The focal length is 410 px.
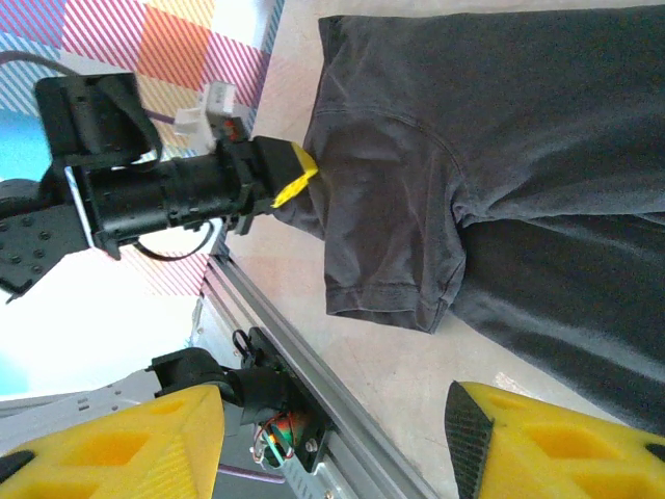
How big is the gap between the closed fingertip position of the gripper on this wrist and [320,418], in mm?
362

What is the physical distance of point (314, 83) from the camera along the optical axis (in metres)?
0.493

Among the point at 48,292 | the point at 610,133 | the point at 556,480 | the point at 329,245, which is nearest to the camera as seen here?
the point at 556,480

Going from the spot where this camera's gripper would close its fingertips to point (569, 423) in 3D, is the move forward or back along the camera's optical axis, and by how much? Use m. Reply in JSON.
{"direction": "back", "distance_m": 0.023}

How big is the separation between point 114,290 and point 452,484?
577 millimetres

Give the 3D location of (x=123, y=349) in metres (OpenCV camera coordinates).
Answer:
(-0.358, 0.173, 0.711)

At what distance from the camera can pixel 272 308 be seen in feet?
1.776

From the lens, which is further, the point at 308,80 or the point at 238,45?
the point at 238,45

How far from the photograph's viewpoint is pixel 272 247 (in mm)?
550

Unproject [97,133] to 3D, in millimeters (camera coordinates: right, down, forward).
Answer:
(-163, -83, 286)

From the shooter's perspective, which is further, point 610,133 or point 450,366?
point 450,366

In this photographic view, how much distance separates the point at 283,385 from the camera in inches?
18.79

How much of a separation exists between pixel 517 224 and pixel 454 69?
0.129 meters

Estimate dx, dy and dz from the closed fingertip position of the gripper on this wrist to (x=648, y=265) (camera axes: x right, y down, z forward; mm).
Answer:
(165, -27, 116)

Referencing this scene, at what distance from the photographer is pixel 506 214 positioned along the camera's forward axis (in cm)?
26.3

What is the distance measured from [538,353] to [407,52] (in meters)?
0.253

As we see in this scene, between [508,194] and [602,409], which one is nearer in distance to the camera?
[602,409]

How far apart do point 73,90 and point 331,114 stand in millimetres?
224

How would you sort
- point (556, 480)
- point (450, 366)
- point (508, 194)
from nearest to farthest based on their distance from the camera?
1. point (556, 480)
2. point (508, 194)
3. point (450, 366)

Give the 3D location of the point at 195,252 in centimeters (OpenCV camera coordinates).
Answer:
(-22.9, 0.2, 70.8)

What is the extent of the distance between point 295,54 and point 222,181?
276 mm

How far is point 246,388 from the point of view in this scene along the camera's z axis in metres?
0.446

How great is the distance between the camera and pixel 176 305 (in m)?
0.734

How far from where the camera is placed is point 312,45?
0.502m

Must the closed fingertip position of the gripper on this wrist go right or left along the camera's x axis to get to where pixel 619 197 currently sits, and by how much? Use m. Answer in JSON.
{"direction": "right", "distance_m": 0.150}

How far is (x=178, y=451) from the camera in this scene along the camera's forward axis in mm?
68

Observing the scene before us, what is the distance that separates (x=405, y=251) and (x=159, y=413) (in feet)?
0.915
